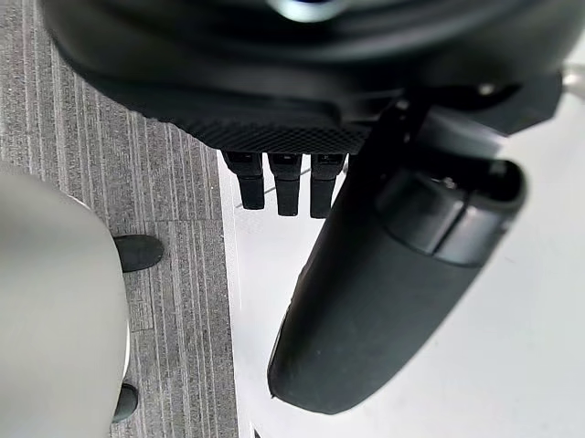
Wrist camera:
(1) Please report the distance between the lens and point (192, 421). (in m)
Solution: 0.584m
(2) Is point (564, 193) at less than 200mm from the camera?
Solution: yes
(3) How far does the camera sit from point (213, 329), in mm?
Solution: 620mm
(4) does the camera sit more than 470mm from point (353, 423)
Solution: no
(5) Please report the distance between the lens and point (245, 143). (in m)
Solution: 0.083m
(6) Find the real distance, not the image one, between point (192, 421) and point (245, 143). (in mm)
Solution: 702mm
